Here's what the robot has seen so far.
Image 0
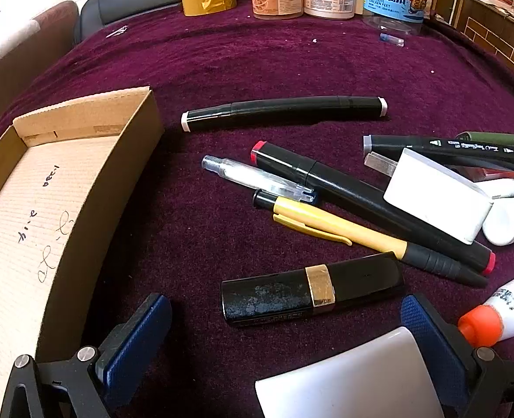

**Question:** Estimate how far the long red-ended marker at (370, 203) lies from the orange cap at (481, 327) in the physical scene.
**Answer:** 77 mm

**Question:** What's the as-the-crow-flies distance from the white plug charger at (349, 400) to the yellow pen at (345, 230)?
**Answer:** 74 mm

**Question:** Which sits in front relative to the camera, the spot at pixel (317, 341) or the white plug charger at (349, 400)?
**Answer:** the white plug charger at (349, 400)

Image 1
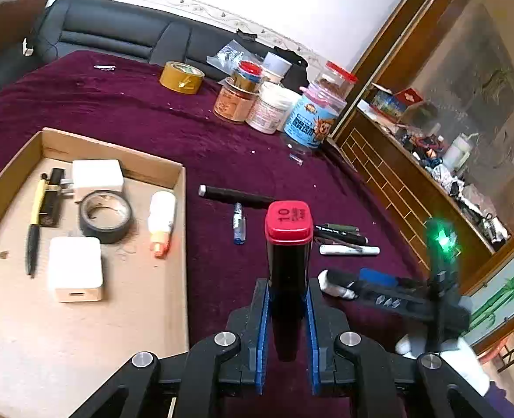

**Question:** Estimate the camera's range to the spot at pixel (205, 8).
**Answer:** 1307 mm

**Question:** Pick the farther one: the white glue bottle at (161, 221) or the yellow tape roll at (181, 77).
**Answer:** the yellow tape roll

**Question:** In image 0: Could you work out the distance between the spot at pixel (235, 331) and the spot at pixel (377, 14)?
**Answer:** 428 mm

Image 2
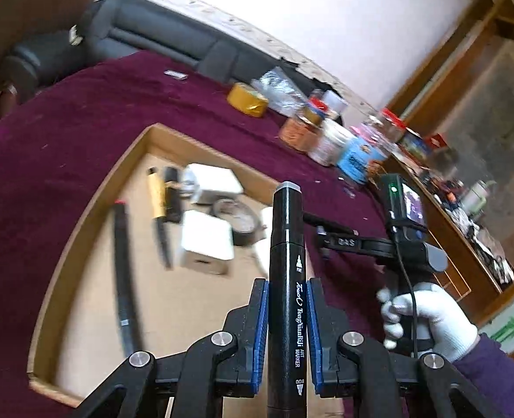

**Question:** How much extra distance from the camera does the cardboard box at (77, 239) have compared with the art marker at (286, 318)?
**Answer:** 50 mm

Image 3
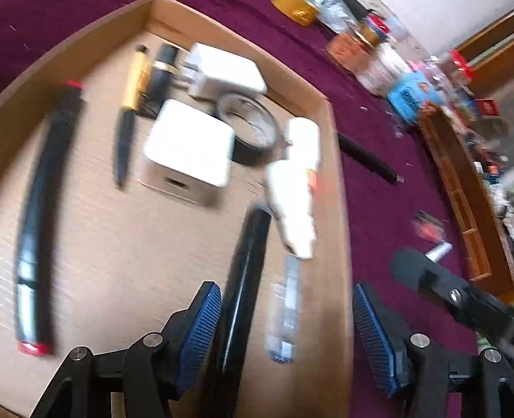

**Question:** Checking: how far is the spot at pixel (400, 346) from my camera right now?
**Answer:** 67 mm

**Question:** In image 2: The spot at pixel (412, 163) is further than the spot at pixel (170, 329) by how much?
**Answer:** 1200 mm

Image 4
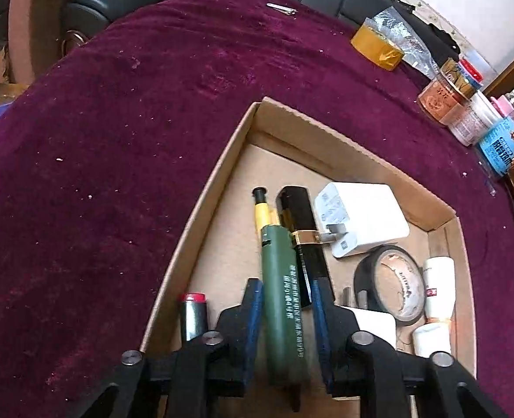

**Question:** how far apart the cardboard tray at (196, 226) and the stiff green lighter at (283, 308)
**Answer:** 54 mm

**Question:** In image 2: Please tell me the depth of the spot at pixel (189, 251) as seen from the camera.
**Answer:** 214 mm

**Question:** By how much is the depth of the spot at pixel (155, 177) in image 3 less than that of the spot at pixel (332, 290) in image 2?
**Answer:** 190 mm

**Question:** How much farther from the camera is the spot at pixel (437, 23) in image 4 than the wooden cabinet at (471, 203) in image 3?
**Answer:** 178 mm

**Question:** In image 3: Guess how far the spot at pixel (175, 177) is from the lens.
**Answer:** 132 mm

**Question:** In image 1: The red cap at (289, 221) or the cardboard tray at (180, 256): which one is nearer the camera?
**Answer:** the red cap

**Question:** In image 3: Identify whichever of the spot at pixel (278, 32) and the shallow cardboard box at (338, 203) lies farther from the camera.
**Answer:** the spot at pixel (278, 32)

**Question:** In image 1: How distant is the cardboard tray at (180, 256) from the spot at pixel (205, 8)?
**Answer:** 1700 mm

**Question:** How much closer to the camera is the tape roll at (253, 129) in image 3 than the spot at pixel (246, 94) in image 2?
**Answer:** 437 mm

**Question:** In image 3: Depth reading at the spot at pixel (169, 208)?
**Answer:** 142 mm

